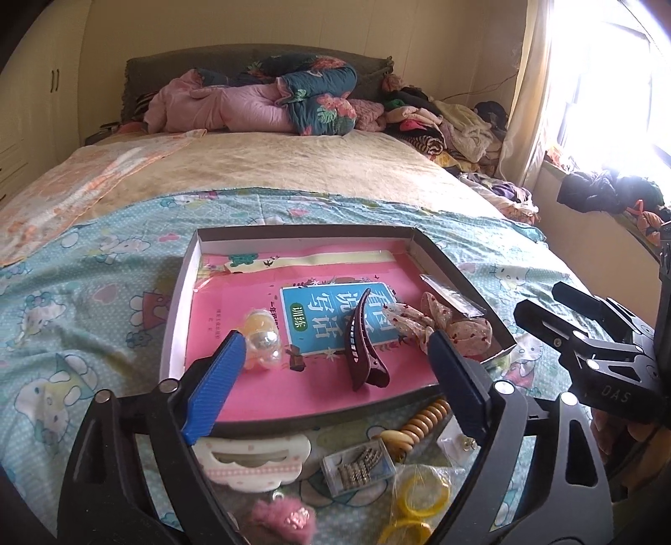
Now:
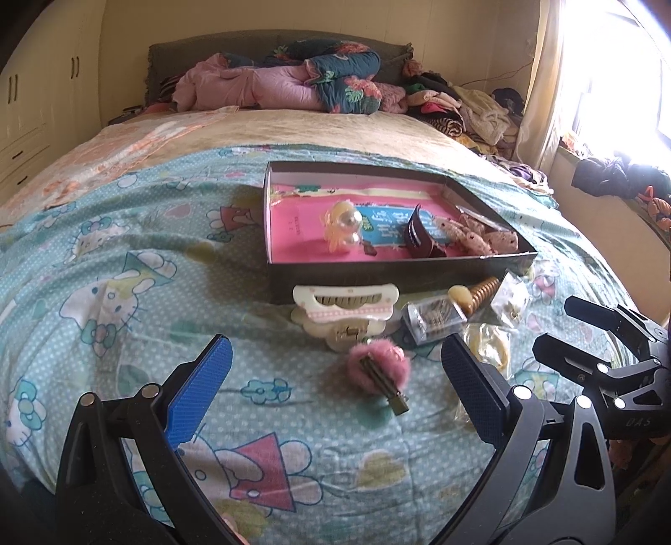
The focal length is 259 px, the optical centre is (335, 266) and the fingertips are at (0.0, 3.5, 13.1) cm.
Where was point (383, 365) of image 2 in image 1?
[280, 533]
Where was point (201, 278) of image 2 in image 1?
[119, 397]
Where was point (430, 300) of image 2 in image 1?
[356, 445]
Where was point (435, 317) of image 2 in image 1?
[356, 472]
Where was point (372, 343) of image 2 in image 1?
[275, 503]
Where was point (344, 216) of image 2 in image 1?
[254, 338]
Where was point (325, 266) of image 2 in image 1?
[224, 423]
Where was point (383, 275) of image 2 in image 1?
[299, 419]
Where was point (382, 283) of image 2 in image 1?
[293, 432]
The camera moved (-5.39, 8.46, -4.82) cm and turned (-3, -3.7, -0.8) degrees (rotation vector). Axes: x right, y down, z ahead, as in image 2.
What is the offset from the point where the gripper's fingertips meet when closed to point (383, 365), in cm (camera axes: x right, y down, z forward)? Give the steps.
Match in image 1: (280, 533)
Lens distortion: too large to triangulate
Depth by eye ≈ 13.8 cm
Right of the camera ≈ 2.8 cm
Down from the camera ≈ 5.6 cm
From the fingertips = (right, down, depth) − fingertips = (2.8, 5.6, 13.8) − (0.0, 3.5, 13.1) = (2.8, 2.1, 0.7) cm
Between the fingers? no
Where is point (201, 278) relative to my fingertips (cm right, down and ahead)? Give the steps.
Match in image 1: (119, 397)
Lens distortion: too large to triangulate
Depth by eye ≈ 19.5 cm
Right of the camera ≈ -11.1 cm
Down from the camera ≈ 1.0 cm
From the fingertips = (right, down, depth) − fingertips = (-11.1, 1.0, 19.5) − (0.0, 3.5, 13.1) = (-11.1, -2.5, 6.4) cm
Between the fingers? no
